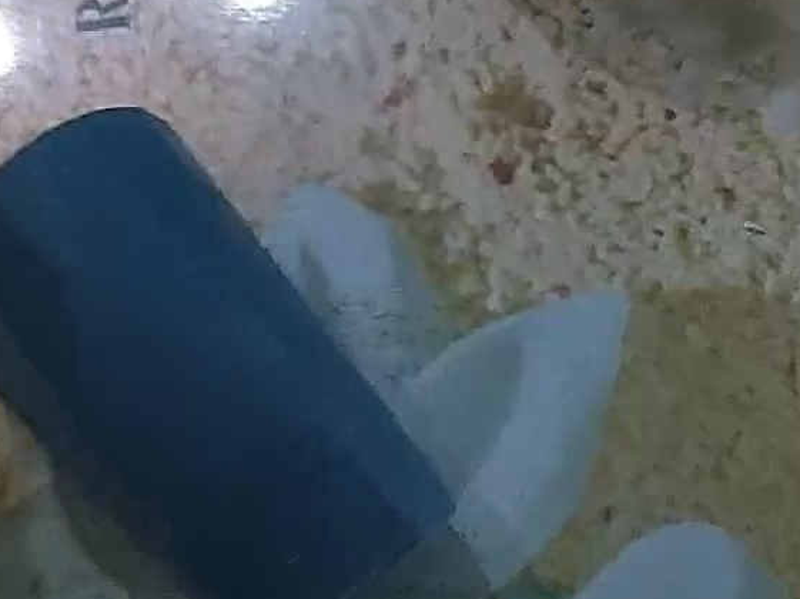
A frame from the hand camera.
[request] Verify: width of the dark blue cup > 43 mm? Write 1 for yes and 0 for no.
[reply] 1
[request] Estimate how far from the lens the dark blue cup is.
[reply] About 168 mm.
